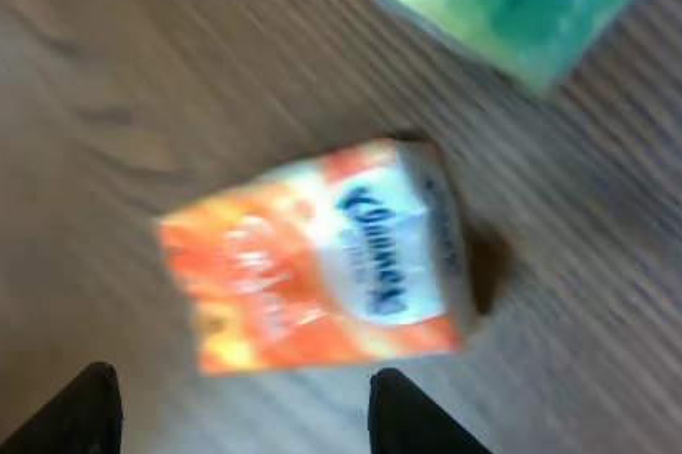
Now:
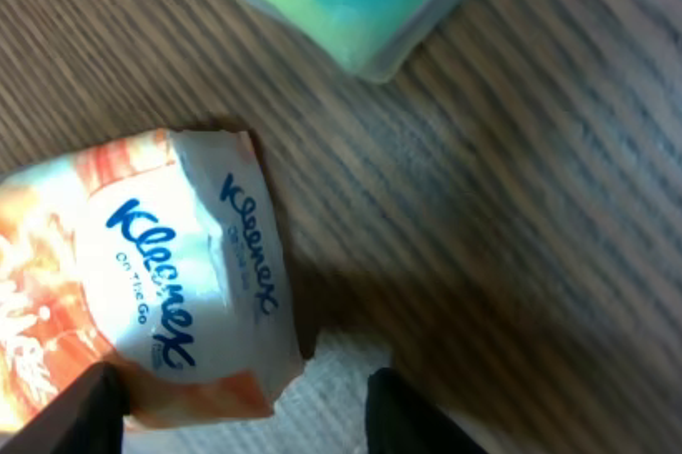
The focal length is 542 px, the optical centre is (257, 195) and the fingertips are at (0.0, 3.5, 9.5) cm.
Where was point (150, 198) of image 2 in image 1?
[376, 187]
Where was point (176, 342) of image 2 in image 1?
[388, 295]
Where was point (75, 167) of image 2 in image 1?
[316, 165]
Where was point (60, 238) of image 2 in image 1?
[301, 218]
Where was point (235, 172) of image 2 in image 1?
[429, 170]
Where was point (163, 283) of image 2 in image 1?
[380, 251]
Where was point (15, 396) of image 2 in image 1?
[253, 338]
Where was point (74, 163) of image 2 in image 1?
[314, 163]
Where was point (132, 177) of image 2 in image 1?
[363, 171]
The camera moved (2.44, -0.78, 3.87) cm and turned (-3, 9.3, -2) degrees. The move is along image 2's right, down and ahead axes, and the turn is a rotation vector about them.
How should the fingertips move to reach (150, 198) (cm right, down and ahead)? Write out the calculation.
Match in image 1: (376, 187)
Lens distortion: small
Without the rotation = (376, 187) rotated by (3, -9.3, 2) degrees = (287, 162)
Parallax in x = 287 − 150 = 137 px
Pixels from centre = 287 − 257 = 30 px
Depth = (focal length × move right − pixels from centre × move ahead) / parallax = (542 × 2.44 − 30 × 3.87) / 137 = (1322.48 − 116.1) / 137 = 1206.38 / 137 = 8.8 cm
Right of the camera = (x − centre x) × depth / focal length = (150 − 257) × 8.8 / 542 = -1.7 cm
Down from the camera = (y − centre y) × depth / focal length = (198 − 195) × 8.8 / 542 = 0.0 cm
From the fingertips = (right, down, depth) − fingertips = (-1.7, 0.0, 8.8) − (0.0, 3.5, 9.5) = (-1.7, -3.5, -0.7) cm
If I closed now, would that point be between the fingertips? no
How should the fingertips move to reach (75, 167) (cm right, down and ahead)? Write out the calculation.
Match in image 1: (316, 165)
Lens distortion: small
Without the rotation = (316, 165) rotated by (3, -9.3, 2) degrees = (229, 137)
Parallax in x = 229 − 75 = 154 px
Pixels from centre = 229 − 257 = -28 px
Depth = (focal length × move right − pixels from centre × move ahead) / parallax = (542 × 2.44 − (-28) × 3.87) / 154 = (1322.48 − (-108.36)) / 154 = 1430.84 / 154 = 9.3 cm
Right of the camera = (x − centre x) × depth / focal length = (75 − 257) × 9.3 / 542 = -3.1 cm
Down from the camera = (y − centre y) × depth / focal length = (167 − 195) × 9.3 / 542 = -0.5 cm
From the fingertips = (right, down, depth) − fingertips = (-3.1, -0.5, 9.3) − (0.0, 3.5, 9.5) = (-3.1, -4.0, -0.2) cm
If I closed now, would that point be between the fingertips? no
